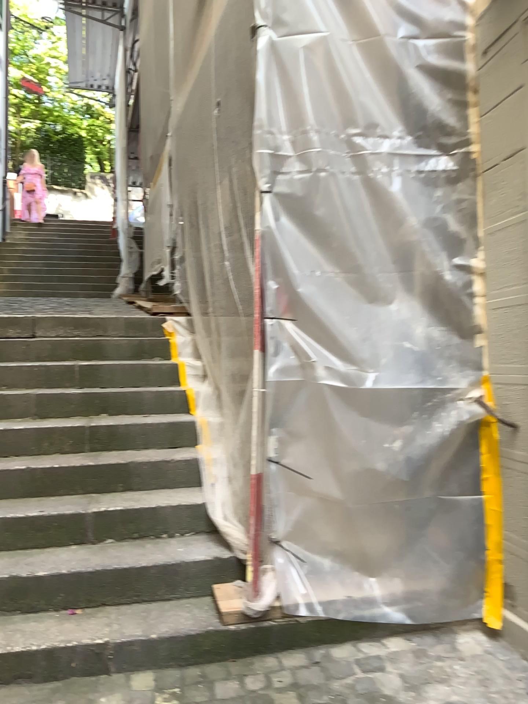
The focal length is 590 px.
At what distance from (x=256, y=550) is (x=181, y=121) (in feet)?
10.9

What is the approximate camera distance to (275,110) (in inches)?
98.4

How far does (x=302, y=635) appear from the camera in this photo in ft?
7.55

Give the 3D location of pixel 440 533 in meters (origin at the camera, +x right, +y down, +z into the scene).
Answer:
(0.71, 0.74, 2.38)

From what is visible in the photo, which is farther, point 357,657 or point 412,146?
point 412,146

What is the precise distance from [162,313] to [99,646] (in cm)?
297

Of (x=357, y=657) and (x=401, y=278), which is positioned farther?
(x=401, y=278)

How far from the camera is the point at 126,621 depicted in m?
2.30

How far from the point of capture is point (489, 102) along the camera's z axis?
2301mm

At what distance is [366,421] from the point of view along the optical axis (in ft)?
7.82

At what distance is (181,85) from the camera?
441cm

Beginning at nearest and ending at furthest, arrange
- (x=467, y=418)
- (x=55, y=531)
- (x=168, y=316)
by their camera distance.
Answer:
(x=467, y=418), (x=55, y=531), (x=168, y=316)

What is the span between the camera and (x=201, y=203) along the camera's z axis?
3.75 m

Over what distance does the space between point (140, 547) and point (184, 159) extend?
9.29 ft

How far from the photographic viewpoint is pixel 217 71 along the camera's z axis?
10.4ft

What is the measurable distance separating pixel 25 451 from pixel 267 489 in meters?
1.51

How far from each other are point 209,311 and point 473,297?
5.48ft

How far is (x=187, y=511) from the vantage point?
9.51 feet

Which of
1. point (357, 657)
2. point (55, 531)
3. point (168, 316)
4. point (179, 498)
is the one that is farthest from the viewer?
point (168, 316)

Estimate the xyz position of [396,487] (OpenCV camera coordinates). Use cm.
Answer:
(52, 55, 236)

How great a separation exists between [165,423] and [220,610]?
140 centimetres

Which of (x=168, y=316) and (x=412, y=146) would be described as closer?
(x=412, y=146)

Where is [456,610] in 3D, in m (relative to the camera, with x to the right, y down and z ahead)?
(0.77, 1.04, 2.36)
